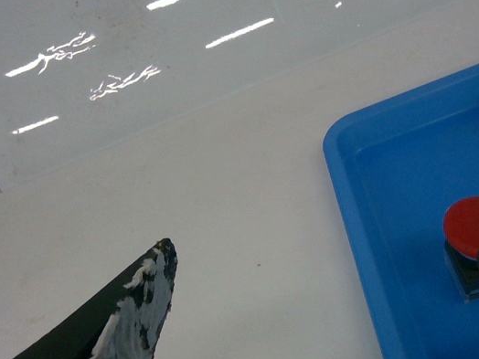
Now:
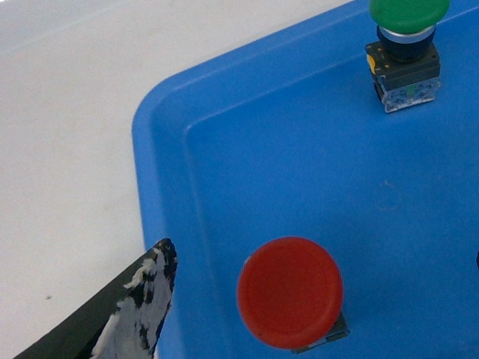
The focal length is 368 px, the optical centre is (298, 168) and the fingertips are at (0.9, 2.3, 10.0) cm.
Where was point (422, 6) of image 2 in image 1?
out of view
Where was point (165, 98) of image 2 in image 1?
[345, 129]
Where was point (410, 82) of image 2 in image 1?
out of view
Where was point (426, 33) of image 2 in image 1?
out of view
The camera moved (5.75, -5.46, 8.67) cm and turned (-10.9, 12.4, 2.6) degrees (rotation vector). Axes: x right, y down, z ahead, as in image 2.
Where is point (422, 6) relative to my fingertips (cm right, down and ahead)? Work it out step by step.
Match in image 1: out of view, so can't triangulate
Depth by eye ≈ 17.6 cm
Right of the camera = (x − centre x) × depth / focal length = (422 − 298) × 17.6 / 368 = 5.9 cm
Down from the camera = (y − centre y) × depth / focal length = (6 − 168) × 17.6 / 368 = -7.7 cm
Offset = (right, down, depth) − fingertips = (5.9, -7.7, 17.6) − (0.9, 2.3, 10.0) = (5.0, -10.0, 7.6) cm
Would closing now pinch that exact spot? no
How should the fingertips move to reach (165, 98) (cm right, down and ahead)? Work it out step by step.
Match in image 1: (345, 129)
Lens distortion: small
Without the rotation = (345, 129) rotated by (10.9, -12.4, -2.6) degrees = (262, 56)
Shift in x = 262 − 165 = 97 px
Pixels from centre = 262 − 298 = -36 px
Depth = (focal length × move right − pixels from centre × move ahead) / shift = (368 × 5.75 − (-36) × 8.67) / 97 = (2116 − (-312.12)) / 97 = 2428.12 / 97 = 25.0 cm
Right of the camera = (x − centre x) × depth / focal length = (165 − 298) × 25.0 / 368 = -9.0 cm
Down from the camera = (y − centre y) × depth / focal length = (98 − 168) × 25.0 / 368 = -4.8 cm
Offset = (right, down, depth) − fingertips = (-9.0, -4.8, 25.0) − (0.9, 2.3, 10.0) = (-9.9, -7.1, 15.0) cm
Would closing now pinch that exact spot? no
